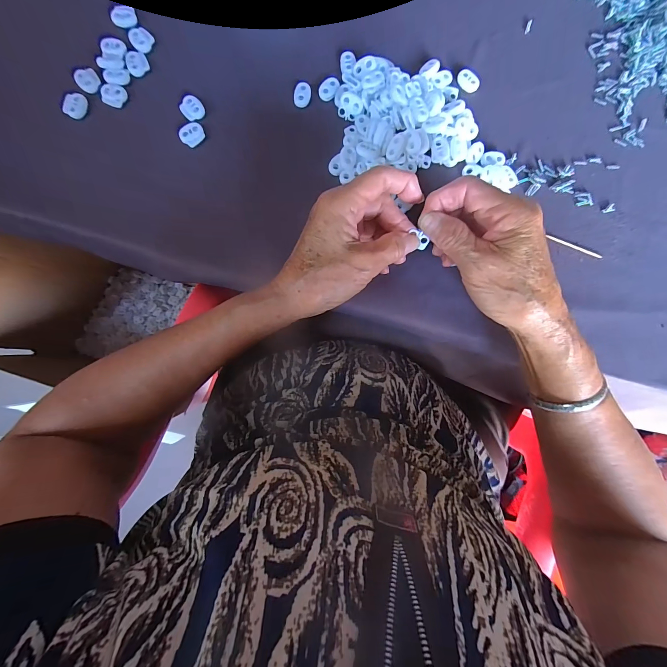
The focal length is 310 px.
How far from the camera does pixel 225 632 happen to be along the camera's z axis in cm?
11.8

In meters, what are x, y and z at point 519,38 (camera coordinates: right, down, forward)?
(0.186, -0.294, 0.307)

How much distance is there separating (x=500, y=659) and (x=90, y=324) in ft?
2.916

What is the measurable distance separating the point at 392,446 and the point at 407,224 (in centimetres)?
17.0

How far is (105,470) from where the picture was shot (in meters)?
0.239

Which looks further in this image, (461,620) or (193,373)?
(193,373)

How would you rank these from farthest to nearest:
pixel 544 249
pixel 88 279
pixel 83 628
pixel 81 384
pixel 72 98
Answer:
1. pixel 88 279
2. pixel 72 98
3. pixel 81 384
4. pixel 544 249
5. pixel 83 628

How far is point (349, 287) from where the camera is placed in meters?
0.221

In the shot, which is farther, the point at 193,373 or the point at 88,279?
the point at 88,279

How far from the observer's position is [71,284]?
2.255ft

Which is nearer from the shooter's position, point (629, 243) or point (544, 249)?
point (544, 249)

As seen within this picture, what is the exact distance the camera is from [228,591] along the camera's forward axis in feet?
0.422

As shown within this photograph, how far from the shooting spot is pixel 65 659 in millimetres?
117

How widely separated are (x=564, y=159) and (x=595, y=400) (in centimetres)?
23.6

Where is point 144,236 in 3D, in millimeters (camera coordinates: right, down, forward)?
(-177, -91, 290)

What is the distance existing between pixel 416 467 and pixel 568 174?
312mm

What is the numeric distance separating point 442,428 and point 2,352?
0.753 metres

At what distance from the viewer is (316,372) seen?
0.292 m

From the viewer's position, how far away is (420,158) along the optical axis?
0.294 meters

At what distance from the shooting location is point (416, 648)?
13.1cm

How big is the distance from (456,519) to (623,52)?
46.5 cm

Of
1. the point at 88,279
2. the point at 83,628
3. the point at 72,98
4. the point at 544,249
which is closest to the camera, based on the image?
the point at 83,628

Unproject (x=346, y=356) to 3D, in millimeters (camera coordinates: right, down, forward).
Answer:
(13, 23, 307)
